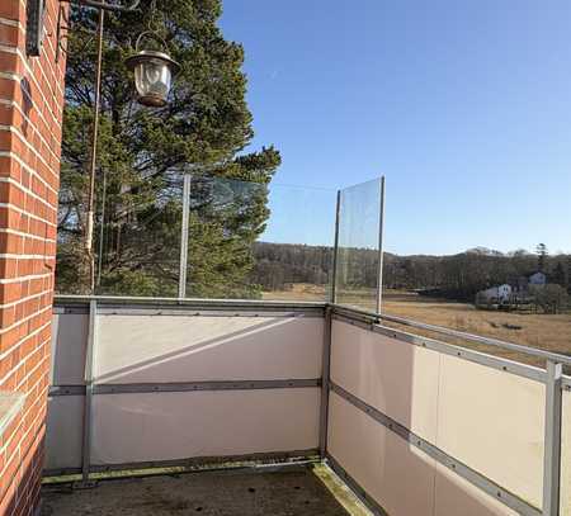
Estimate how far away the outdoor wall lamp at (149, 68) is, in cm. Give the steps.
Endpoints: (141, 32), (164, 105)
Real span ~ 39.9 cm
Apparent span = sqrt((164 - 141)**2 + (105 - 32)**2) = 77 px
Focal length ~ 470 px
Distance = focal length * real span / apparent span = 470 * 39.9 / 77 = 243.5 cm
